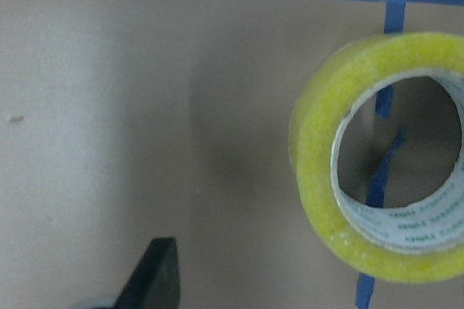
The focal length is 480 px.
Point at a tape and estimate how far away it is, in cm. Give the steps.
Position in the image: (416, 242)
Edge pixels: (417, 33), (417, 281)
Size in the image = 281 - 33 = 248 px
Actual size ≈ 11.1 cm
Distance from the camera = focal length · actual size / size in the image = 480 · 11.1 / 248 = 21.5 cm
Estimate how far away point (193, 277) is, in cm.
26.0
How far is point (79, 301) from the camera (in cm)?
25.8
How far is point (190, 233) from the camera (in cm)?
25.5
